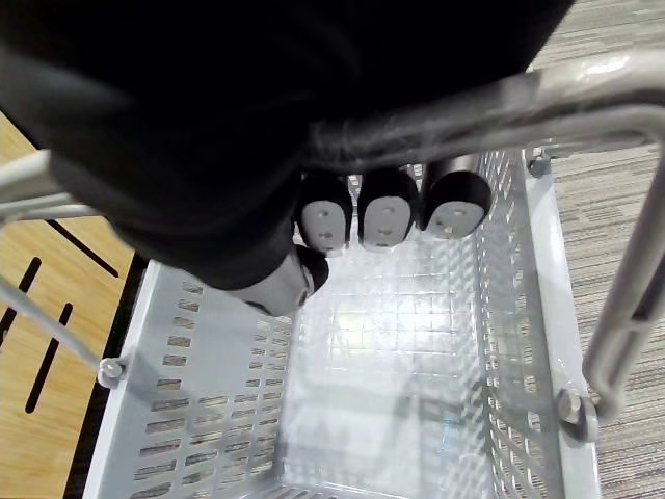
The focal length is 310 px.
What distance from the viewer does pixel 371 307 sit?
0.361m

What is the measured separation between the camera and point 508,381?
212mm

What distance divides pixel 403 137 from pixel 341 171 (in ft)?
0.053

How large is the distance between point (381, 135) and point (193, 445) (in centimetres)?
25.4

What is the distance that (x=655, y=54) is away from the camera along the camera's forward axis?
4.6cm

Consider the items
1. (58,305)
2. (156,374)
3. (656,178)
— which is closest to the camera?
(656,178)

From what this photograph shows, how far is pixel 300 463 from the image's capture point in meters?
0.322

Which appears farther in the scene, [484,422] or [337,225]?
[484,422]

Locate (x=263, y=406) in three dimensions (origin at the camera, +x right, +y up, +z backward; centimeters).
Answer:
(-6.1, -14.6, -31.4)

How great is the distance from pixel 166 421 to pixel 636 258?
9.81 inches

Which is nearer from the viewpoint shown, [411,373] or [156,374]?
[156,374]

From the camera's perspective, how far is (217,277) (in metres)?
0.078

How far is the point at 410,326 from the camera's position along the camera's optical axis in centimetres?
34.3

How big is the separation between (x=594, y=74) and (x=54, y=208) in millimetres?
118

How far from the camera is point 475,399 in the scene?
0.301 meters

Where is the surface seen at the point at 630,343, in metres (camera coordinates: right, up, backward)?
(0.080, -0.022, -0.081)

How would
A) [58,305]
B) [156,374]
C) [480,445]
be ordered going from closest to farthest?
[156,374] < [480,445] < [58,305]

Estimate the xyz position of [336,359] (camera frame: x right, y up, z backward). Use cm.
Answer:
(1.3, -10.9, -35.0)

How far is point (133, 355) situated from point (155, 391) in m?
0.030

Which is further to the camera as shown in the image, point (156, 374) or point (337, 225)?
point (156, 374)

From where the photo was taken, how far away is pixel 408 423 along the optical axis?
0.312m

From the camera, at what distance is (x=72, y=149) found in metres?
0.049

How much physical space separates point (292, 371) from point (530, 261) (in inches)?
10.82
